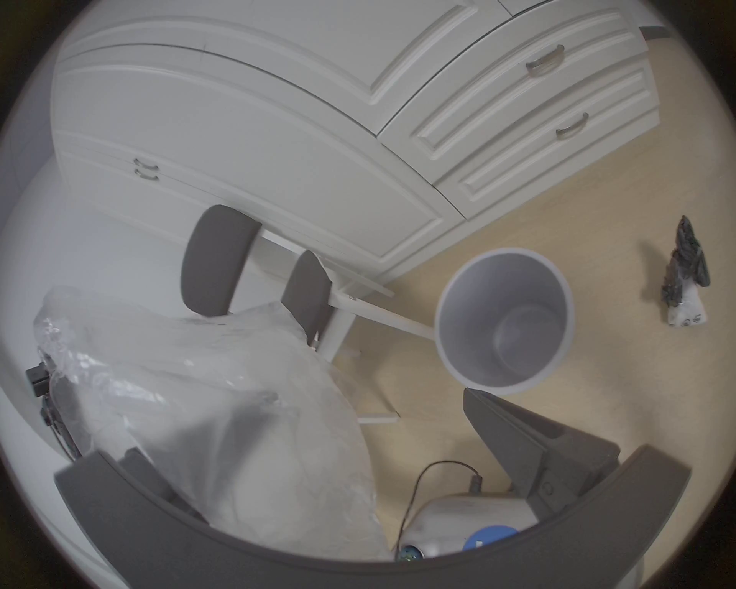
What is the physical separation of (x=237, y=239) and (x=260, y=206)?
0.124m

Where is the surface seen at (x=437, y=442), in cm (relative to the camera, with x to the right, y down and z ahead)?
(20.2, 42.3, 47.6)

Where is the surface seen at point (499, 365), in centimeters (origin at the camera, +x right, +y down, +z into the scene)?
(31.2, 16.7, 40.5)

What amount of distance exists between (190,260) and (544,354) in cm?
101.5

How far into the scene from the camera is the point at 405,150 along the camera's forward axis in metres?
0.386

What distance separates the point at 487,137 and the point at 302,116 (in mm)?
406

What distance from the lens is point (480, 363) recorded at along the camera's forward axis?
1.199 feet

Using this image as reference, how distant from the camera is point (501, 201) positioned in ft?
1.607

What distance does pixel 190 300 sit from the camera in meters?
0.544

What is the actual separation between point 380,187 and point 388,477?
92.8 centimetres

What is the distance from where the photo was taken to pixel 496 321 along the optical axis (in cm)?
43.9

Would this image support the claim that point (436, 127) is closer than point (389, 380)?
Yes

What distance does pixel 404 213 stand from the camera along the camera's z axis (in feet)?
1.857

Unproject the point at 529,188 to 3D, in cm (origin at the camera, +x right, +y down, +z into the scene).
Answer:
(46.8, -30.8, 43.0)

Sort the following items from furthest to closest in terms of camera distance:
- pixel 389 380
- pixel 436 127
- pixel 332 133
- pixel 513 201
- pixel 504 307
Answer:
pixel 389 380 → pixel 513 201 → pixel 504 307 → pixel 332 133 → pixel 436 127

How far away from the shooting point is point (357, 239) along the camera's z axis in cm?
67.5

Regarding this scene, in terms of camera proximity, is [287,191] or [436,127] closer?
[436,127]

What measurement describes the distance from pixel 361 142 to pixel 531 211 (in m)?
0.513

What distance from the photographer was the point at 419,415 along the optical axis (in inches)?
22.07

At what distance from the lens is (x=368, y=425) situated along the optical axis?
2.381 ft

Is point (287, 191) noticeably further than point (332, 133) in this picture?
Yes

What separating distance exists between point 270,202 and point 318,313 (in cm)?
42.9

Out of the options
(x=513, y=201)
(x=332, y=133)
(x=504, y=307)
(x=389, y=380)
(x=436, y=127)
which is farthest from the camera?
(x=389, y=380)
